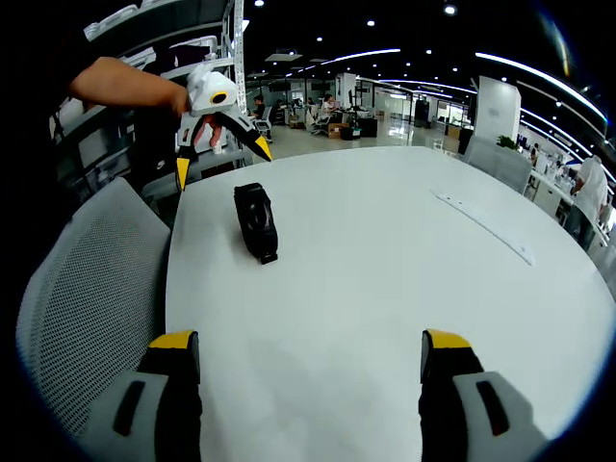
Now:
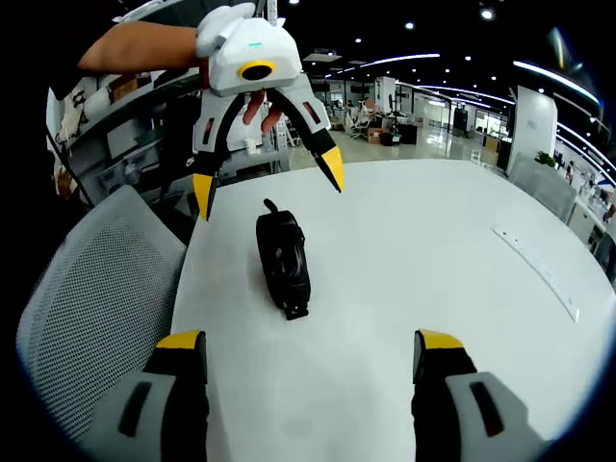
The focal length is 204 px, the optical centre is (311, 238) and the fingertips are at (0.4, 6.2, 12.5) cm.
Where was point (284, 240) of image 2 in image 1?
[256, 199]
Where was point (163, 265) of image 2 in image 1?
[152, 244]
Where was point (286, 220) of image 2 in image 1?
[256, 187]
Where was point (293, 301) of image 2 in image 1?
[264, 247]
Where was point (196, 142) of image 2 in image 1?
[178, 140]
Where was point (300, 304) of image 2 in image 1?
[271, 251]
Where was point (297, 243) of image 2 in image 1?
[266, 203]
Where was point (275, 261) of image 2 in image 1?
[250, 214]
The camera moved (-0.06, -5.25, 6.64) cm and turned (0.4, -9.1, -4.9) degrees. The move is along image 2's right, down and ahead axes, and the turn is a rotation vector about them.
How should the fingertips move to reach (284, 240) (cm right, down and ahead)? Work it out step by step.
Match in image 1: (256, 199)
Lens distortion: small
With the camera's turn undone = (256, 199) rotated by (-0.4, 9.1, 4.9) degrees = (293, 198)
Disparity in y = 198 - 240 = -42 px
Pixels from centre = 198 - 238 = -40 px
Depth = (focal length * move down - pixels from centre * move ahead) / disparity = (204 * (-5.25) - (-40) * 6.64) / (-42) = (-1071 - (-265.6)) / (-42) = -805.4 / (-42) = 19.2 cm
Right of the camera = (x - centre x) * depth / focal length = (284 - 311) * 19.2 / 204 = -2.5 cm
Down from the camera = (y - centre y) * depth / focal length = (240 - 238) * 19.2 / 204 = 0.2 cm
From the fingertips = (right, down, depth) - fingertips = (-2.5, 0.2, 19.2) - (0.4, 6.2, 12.5) = (-2.9, -6.0, 6.7) cm
Would the fingertips close on that exact spot? no
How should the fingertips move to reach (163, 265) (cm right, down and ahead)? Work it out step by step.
Match in image 1: (152, 244)
Lens distortion: too large to triangulate
Estimated depth ≈ 25.4 cm
Right of the camera ≈ -23.1 cm
Down from the camera ≈ 4.2 cm
From the fingertips = (right, down, depth) - fingertips = (-23.1, 4.2, 25.4) - (0.4, 6.2, 12.5) = (-23.5, -2.0, 12.9) cm
Would the fingertips close on that exact spot? no
